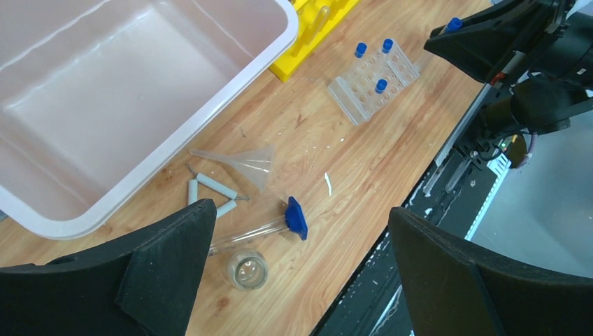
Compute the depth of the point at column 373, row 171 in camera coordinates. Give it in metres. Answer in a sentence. The range from the camera to the point at column 373, row 171 is 0.466m.
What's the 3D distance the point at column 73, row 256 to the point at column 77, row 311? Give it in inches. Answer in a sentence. The 3D distance between the point at column 73, row 256 and the point at column 77, row 311 comes to 0.9in.
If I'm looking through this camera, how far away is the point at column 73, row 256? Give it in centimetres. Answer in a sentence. From where the picture was taken, the point at column 73, row 256 is about 7.7cm away.
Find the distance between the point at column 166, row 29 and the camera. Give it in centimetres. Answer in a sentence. The distance from the camera to the point at column 166, row 29 is 39.9cm.
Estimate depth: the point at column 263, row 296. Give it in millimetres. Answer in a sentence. From the lens, the point at column 263, row 296 is about 384mm away.
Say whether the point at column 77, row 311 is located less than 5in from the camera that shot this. Yep.
